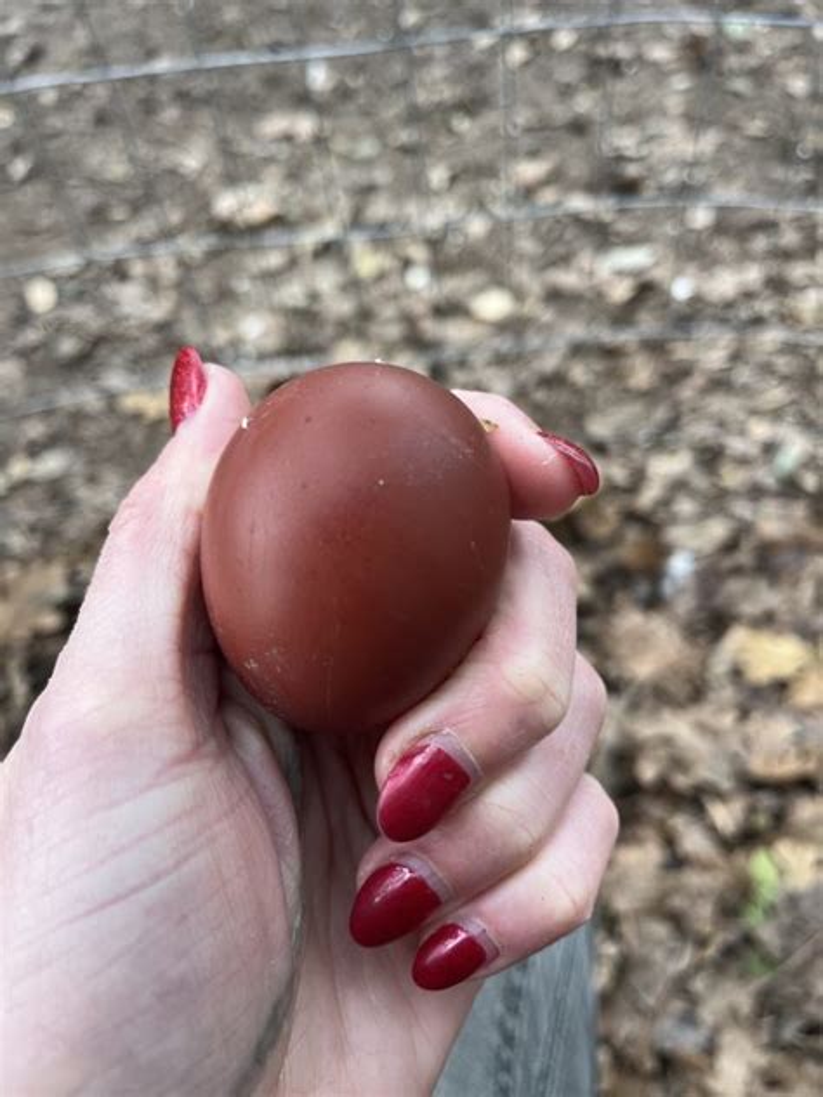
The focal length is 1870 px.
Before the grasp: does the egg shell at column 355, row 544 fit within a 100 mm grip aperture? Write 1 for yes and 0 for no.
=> 1
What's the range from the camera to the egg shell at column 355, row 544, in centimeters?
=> 27.7 cm
